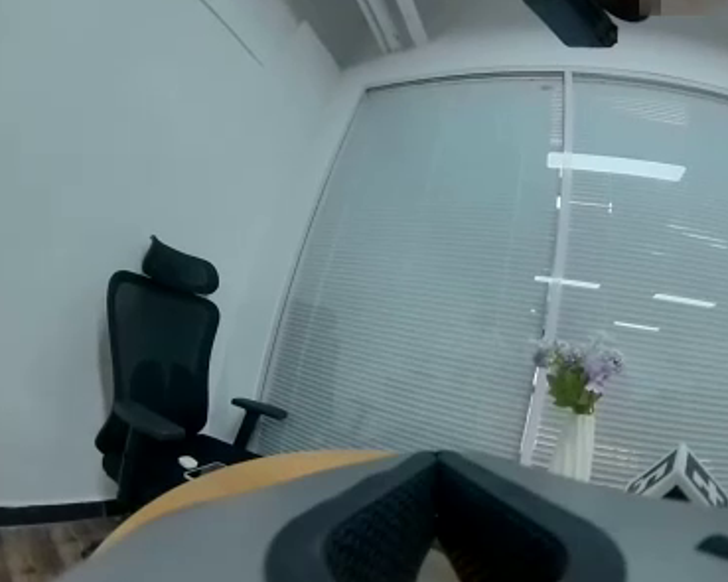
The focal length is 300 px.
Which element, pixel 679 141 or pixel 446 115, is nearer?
pixel 679 141

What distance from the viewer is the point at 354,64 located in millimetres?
1531

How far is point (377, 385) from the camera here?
3.183ft

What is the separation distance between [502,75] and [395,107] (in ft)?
1.64

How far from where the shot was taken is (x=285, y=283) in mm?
1255

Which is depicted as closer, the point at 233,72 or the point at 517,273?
the point at 517,273

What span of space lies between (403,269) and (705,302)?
0.98 metres

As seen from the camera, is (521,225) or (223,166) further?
(223,166)

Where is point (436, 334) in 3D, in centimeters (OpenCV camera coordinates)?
(22.8, 13.8, 91.7)

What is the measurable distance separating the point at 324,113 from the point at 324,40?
0.45 meters

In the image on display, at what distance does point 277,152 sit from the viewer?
4.424 feet

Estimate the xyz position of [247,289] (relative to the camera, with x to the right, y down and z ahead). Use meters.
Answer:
(-0.514, -0.012, 1.323)

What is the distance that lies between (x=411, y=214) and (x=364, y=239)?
20.6 cm

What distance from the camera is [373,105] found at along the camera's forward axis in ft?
4.46

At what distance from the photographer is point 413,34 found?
4.240 ft

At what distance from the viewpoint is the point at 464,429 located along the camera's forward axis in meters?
0.79

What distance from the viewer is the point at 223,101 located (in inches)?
43.09

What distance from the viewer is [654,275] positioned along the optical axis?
24.36 inches

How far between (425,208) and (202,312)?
93.0 cm

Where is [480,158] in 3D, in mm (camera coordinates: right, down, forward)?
(414, -502, 1009)

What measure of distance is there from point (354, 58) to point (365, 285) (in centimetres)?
142.7
